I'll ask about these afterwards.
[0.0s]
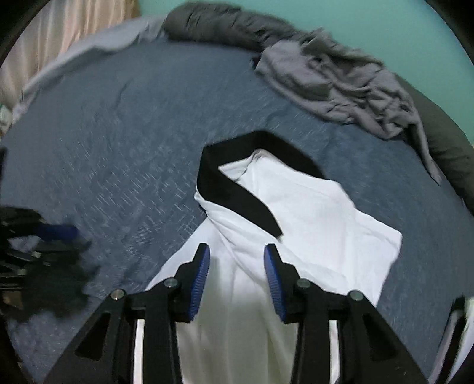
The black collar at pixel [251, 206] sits 0.152 m from the camera.
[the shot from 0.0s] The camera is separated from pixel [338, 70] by 0.295 m.
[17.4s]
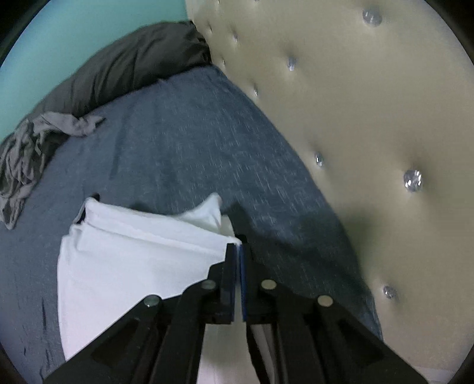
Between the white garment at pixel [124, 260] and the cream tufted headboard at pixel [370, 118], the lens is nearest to the cream tufted headboard.
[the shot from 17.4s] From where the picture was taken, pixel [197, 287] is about 0.075 m away.
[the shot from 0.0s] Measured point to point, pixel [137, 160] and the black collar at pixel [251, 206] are 0.166 m apart.
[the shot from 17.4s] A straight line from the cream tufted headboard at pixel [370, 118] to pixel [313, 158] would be 0.109 m long.
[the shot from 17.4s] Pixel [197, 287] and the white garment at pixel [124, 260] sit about 0.098 m from each other.
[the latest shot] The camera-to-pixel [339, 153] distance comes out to 0.166 m.
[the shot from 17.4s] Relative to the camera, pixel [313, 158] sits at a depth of 0.216 m.
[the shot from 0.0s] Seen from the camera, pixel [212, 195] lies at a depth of 0.164 m.
